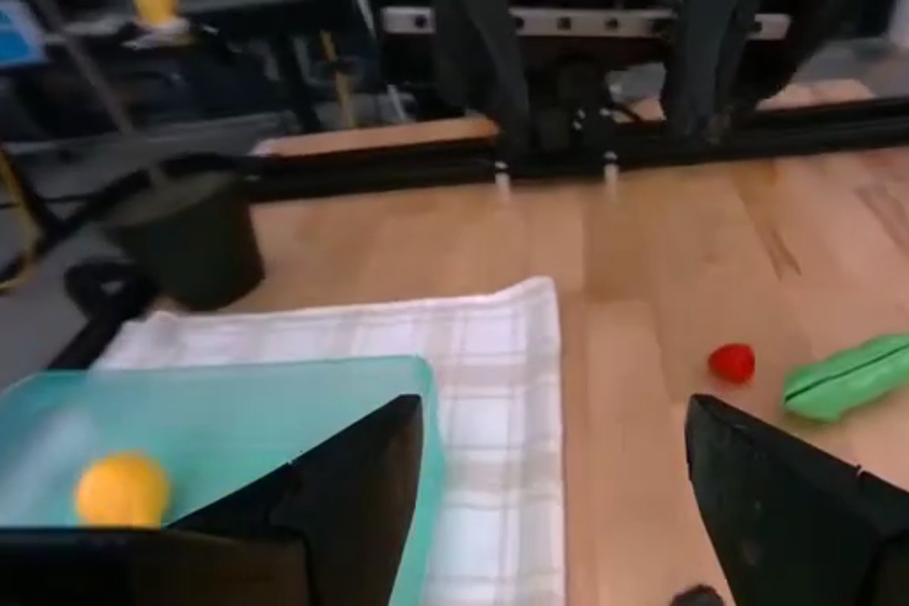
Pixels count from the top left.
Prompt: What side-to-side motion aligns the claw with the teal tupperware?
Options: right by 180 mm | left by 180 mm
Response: left by 180 mm

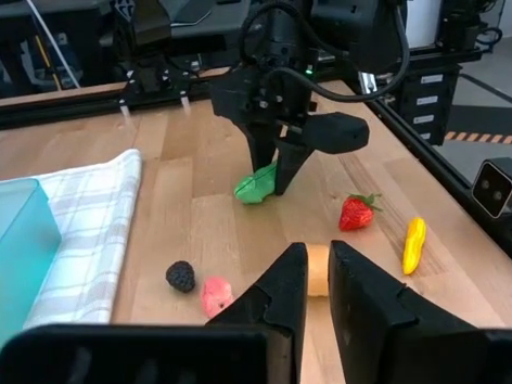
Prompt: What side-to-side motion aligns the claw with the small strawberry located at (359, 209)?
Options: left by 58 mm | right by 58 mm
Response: right by 58 mm

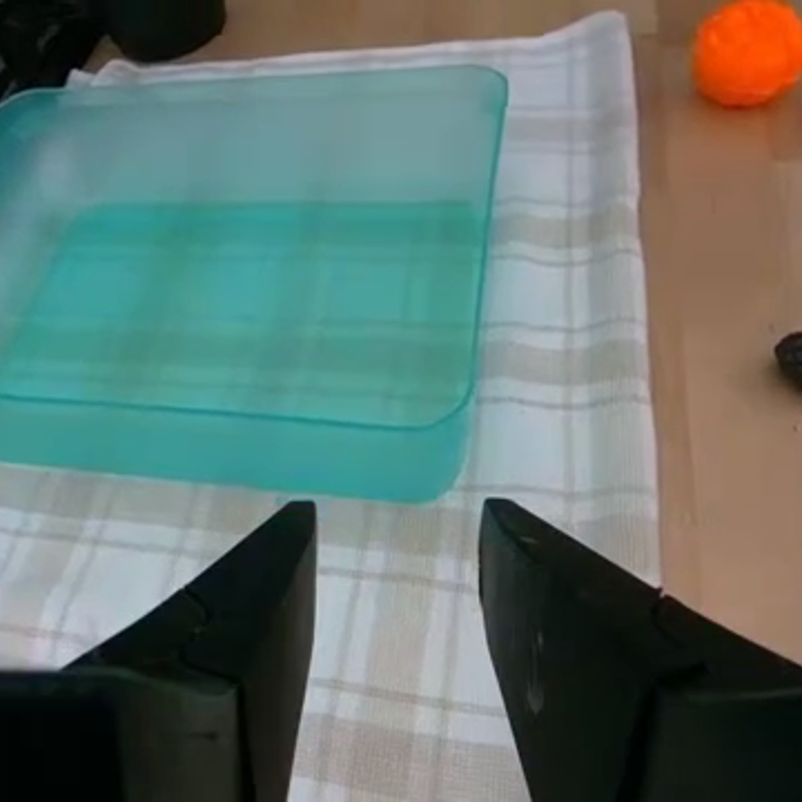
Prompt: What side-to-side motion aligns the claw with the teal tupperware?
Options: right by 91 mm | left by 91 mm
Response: left by 91 mm

